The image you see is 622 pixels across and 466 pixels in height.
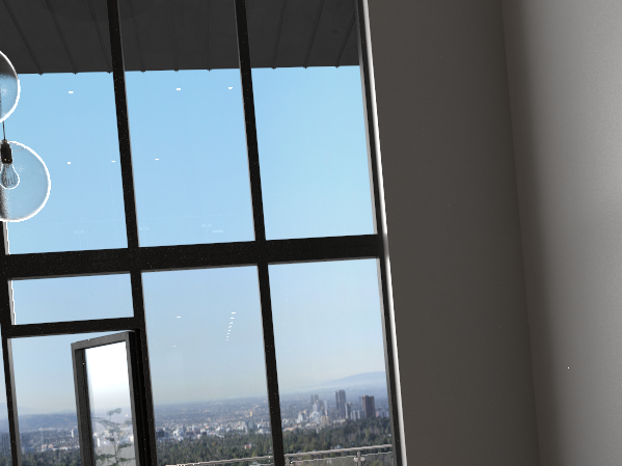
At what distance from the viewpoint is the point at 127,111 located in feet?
21.2

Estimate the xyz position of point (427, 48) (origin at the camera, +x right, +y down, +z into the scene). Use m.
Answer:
(0.81, -1.26, 6.59)

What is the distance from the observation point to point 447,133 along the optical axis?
650 cm

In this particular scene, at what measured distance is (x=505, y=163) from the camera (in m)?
6.50

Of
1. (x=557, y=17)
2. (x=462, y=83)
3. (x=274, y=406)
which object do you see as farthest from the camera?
(x=462, y=83)

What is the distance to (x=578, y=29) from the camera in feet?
17.7

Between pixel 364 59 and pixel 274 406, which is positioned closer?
pixel 274 406

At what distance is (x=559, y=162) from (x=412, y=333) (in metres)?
1.48

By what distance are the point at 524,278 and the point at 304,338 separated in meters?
1.61

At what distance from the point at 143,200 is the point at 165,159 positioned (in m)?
0.33

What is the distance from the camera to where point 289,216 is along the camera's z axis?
6.54m

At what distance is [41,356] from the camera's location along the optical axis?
23.2 meters

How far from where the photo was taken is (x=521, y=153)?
6.37m

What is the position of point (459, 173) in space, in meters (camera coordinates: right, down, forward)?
(1.04, -0.40, 6.46)

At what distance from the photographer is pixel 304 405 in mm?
6304

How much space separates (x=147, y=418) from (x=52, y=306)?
99 cm

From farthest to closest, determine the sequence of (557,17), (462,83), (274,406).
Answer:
(462,83), (274,406), (557,17)

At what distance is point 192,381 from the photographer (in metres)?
6.26

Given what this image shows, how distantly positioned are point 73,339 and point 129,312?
58.5 ft

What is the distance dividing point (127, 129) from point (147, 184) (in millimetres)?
380

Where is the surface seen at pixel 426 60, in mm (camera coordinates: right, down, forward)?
(806, -1173, 6575)

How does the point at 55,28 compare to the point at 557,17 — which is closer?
the point at 557,17

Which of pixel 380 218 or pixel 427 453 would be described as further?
pixel 380 218
